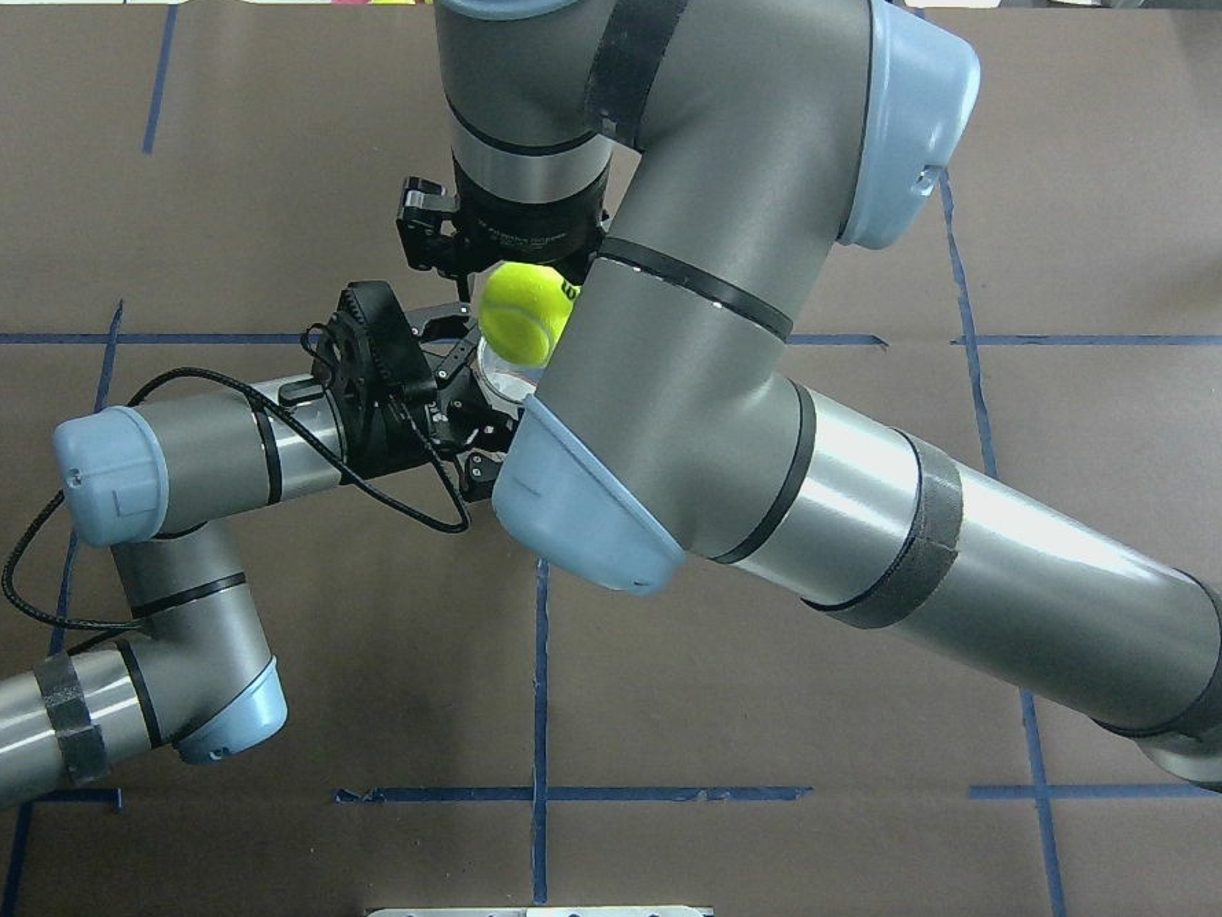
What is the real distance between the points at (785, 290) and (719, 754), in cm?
53.6
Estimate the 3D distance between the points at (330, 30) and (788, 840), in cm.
90.7
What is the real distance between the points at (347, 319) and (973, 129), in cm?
73.9
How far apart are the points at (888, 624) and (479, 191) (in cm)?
26.1
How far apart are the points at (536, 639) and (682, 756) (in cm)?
14.9
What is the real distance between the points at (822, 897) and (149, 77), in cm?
99.7
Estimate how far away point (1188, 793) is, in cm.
76.2
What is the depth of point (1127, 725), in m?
0.418
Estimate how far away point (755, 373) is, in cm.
32.9
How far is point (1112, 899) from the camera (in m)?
0.733
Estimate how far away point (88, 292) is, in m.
0.911
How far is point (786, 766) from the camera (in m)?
0.766
